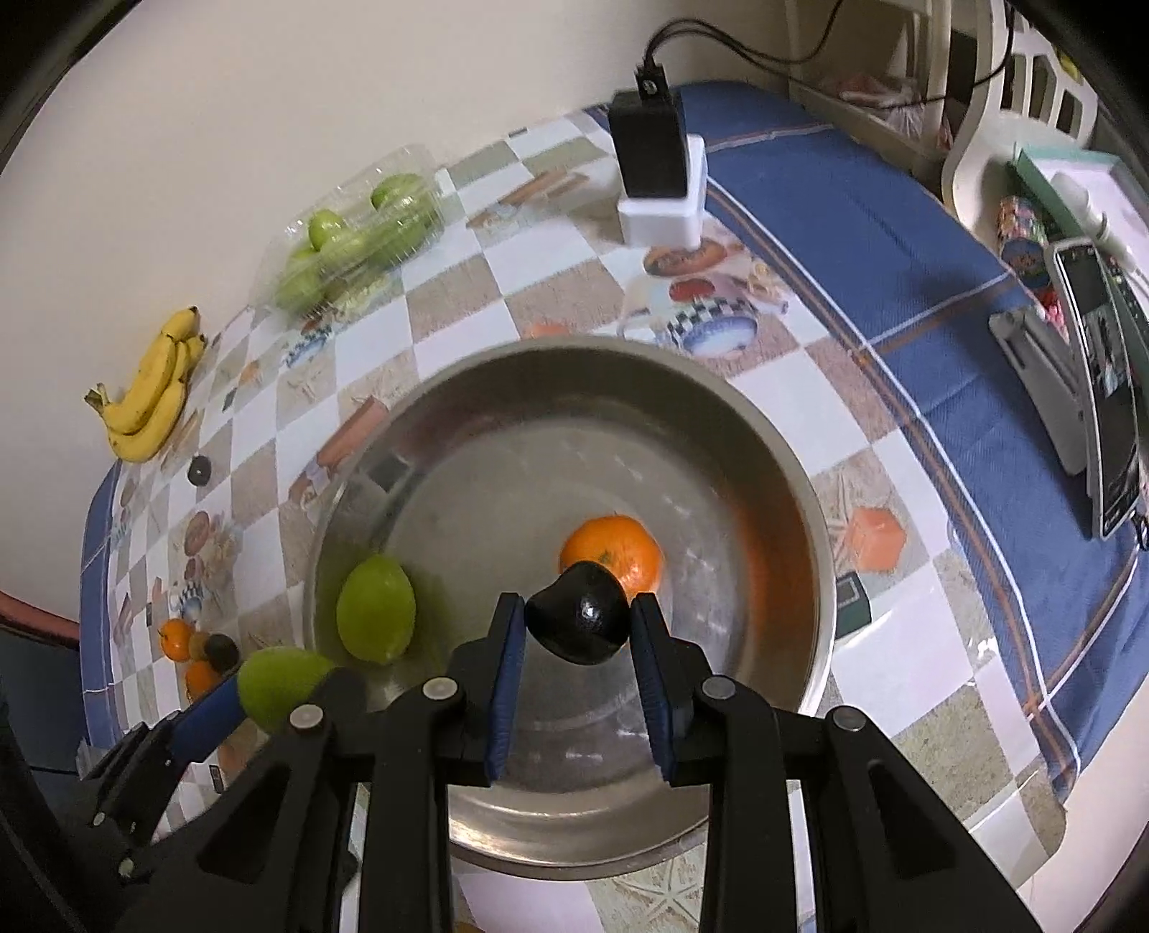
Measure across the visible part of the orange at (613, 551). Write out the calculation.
Physical size ≈ 3.6 cm
Edge pixels: (571, 534), (660, 571)
Size in the image = sqrt((660 - 571)^2 + (571 - 534)^2) = 96 px
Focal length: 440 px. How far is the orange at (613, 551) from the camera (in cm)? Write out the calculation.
Depth = focal length * physical size / size in the image = 440 * 3.6 / 96 = 16.5 cm
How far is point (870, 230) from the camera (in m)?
0.208
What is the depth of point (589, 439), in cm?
20.8
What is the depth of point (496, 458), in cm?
21.9
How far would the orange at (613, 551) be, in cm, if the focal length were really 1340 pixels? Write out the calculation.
Depth = focal length * physical size / size in the image = 1340 * 3.6 / 96 = 50.2 cm
